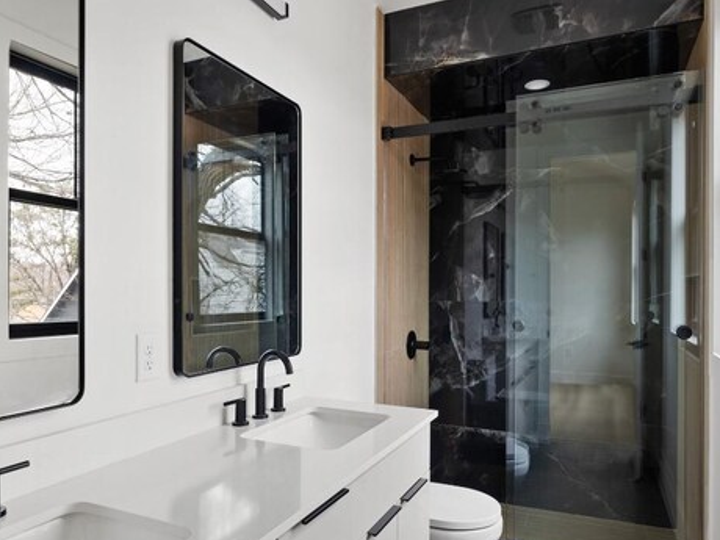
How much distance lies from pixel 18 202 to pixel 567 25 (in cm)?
233

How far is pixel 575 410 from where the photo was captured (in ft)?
8.52

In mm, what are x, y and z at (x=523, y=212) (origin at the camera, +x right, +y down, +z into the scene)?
(782, -276, 2662)

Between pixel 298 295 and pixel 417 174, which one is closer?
pixel 298 295

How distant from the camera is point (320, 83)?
7.36 ft

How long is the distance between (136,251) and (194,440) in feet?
1.73

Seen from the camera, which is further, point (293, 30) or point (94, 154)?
point (293, 30)

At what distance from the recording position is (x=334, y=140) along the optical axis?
2.34 metres

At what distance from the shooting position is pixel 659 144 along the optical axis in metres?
2.43

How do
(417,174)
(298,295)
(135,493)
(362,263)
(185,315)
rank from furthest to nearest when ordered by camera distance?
1. (417,174)
2. (362,263)
3. (298,295)
4. (185,315)
5. (135,493)

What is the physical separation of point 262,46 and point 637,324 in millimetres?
1957

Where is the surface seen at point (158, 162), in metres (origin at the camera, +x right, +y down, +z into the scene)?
(-0.53, -0.28, 1.43)

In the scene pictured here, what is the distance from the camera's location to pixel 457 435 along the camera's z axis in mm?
3401

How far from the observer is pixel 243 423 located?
5.28 ft

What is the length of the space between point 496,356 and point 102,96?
8.88 feet

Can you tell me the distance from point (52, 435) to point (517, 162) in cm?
228

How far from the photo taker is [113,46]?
1.30 meters

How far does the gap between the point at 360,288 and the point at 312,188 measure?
609 millimetres

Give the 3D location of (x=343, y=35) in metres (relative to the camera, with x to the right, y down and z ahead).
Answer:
(-0.08, -1.04, 2.46)

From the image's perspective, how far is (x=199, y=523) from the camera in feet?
3.11

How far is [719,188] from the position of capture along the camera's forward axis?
6.71 ft

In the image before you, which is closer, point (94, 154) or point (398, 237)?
point (94, 154)

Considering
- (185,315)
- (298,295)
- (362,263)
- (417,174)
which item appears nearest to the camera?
(185,315)
